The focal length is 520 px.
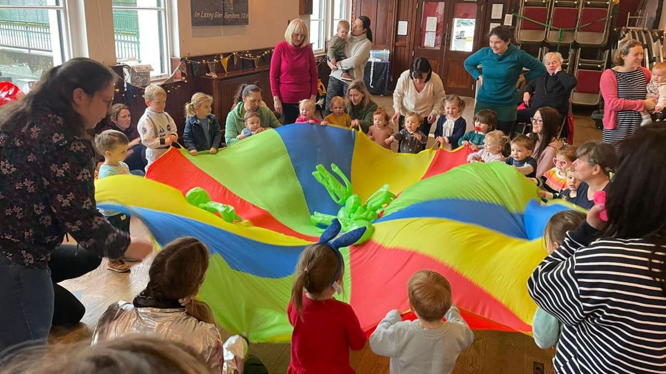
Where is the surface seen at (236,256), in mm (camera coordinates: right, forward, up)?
(-432, 2334, -314)

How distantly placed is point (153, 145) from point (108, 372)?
334 cm

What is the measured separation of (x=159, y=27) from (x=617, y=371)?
507 centimetres

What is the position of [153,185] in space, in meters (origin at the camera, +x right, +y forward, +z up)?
(-0.90, 2.59, 0.01)

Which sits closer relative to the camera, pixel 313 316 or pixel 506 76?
pixel 313 316

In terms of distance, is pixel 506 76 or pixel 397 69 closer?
pixel 506 76

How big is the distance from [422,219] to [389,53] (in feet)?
25.5

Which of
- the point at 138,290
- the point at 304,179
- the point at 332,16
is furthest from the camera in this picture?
the point at 332,16

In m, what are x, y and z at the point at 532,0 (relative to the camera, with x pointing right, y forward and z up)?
(3.22, 8.41, 3.03)

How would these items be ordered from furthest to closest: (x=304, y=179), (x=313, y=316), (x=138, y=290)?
(x=304, y=179), (x=138, y=290), (x=313, y=316)

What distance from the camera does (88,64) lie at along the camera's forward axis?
1563 mm

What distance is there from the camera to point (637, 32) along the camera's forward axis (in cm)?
766

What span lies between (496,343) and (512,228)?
563 mm

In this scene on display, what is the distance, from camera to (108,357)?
575 mm

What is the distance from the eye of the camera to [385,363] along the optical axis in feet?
7.68

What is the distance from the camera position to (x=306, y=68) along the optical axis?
4.63 metres

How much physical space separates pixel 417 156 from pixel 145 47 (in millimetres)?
3094

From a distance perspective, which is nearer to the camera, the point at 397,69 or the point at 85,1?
the point at 85,1

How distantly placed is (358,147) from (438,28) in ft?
21.7

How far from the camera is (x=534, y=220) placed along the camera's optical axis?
101 inches

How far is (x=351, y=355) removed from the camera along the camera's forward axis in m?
2.39

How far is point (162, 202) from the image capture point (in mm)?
2436

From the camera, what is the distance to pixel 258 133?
368cm
